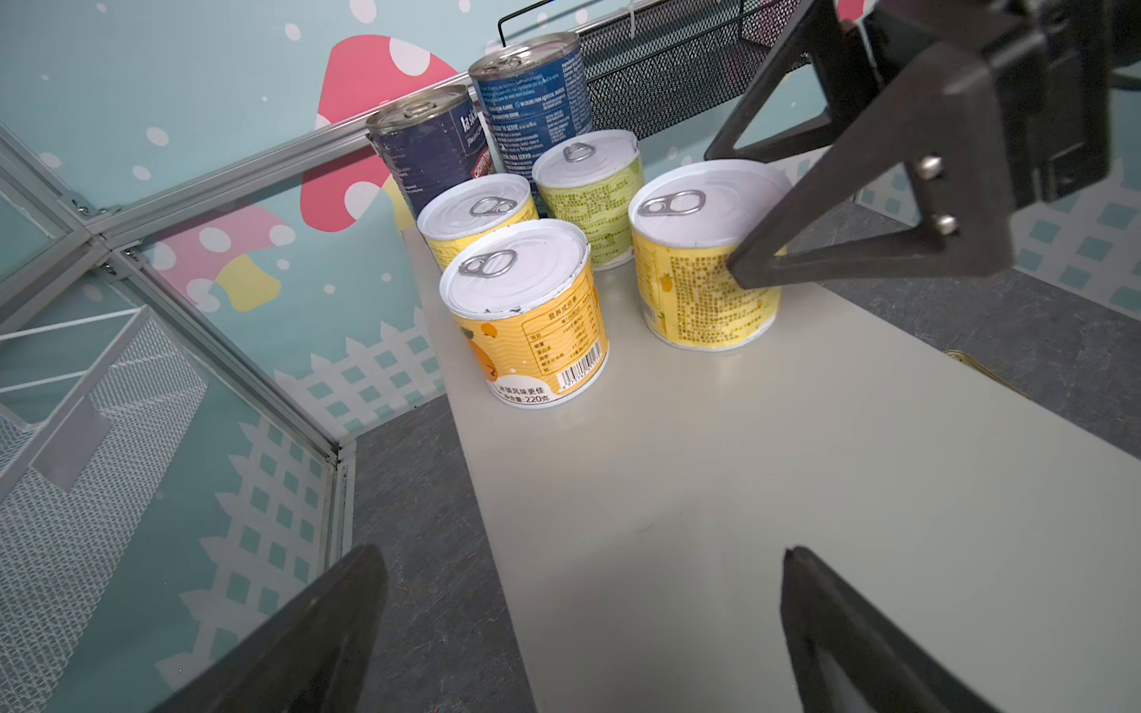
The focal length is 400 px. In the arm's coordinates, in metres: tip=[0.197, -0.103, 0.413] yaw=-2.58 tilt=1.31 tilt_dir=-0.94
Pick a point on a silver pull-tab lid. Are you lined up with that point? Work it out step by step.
Silver pull-tab lid: pixel (481, 265)
Going straight down, the gripper lands at: (616, 643)
Error right in the image ≈ -0.049 m
Error up in the image ≈ 0.140 m
Image right, in the arm's axes = (cos(yaw), sin(yaw)) = (cos(-2.58), sin(-2.58)) = (-0.846, -0.533)
Image up, in the arm's axes = (-sin(yaw), cos(yaw)) = (0.533, -0.846)
Move = error right × image right + error up × image up = -0.049 × (-0.846, -0.533) + 0.140 × (0.533, -0.846) = (0.116, -0.092) m
Goal = tip + move = (0.197, -0.103) + (0.116, -0.092) = (0.313, -0.195) m
Distance to move = √(0.116² + (-0.092)²) = 0.148 m
Lined up (within 0.02 m)? 0.148 ≥ 0.02, so no
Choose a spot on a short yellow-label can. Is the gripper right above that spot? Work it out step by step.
Short yellow-label can: pixel (695, 211)
Going straight down, the gripper lands at: (616, 643)
Error right in the image ≈ 0.059 m
Error up in the image ≈ 0.143 m
Image right, in the arm's axes = (cos(yaw), sin(yaw)) = (cos(-2.58), sin(-2.58)) = (-0.846, -0.533)
Image up, in the arm's axes = (-sin(yaw), cos(yaw)) = (0.533, -0.846)
Move = error right × image right + error up × image up = 0.059 × (-0.846, -0.533) + 0.143 × (0.533, -0.846) = (0.026, -0.152) m
Goal = tip + move = (0.197, -0.103) + (0.026, -0.152) = (0.223, -0.255) m
Distance to move = √(0.026² + (-0.152)²) = 0.154 m
Lined up (within 0.02 m)? 0.154 ≥ 0.02, so no
